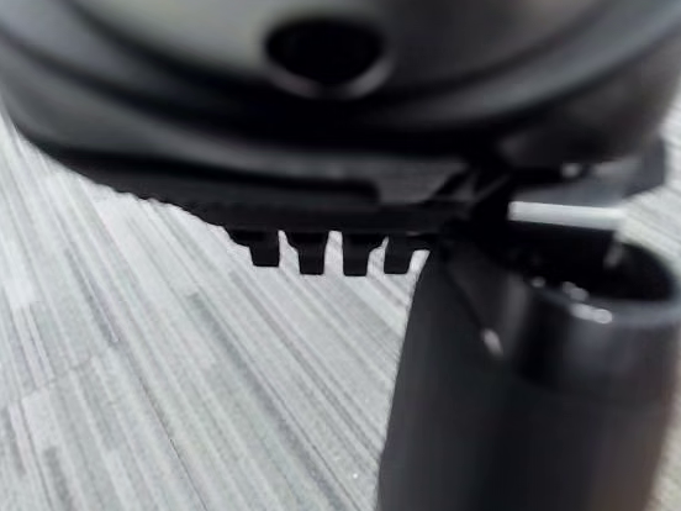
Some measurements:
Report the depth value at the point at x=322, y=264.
11.9 cm.
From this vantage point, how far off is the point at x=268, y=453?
43.8 cm.
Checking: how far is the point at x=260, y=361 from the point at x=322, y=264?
43.3 cm.
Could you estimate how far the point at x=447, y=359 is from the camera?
5.4 cm.
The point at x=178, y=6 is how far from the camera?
4.8 cm.
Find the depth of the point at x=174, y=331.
53.9 cm.
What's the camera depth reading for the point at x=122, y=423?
45.8 cm.
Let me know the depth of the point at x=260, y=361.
51.2 cm.
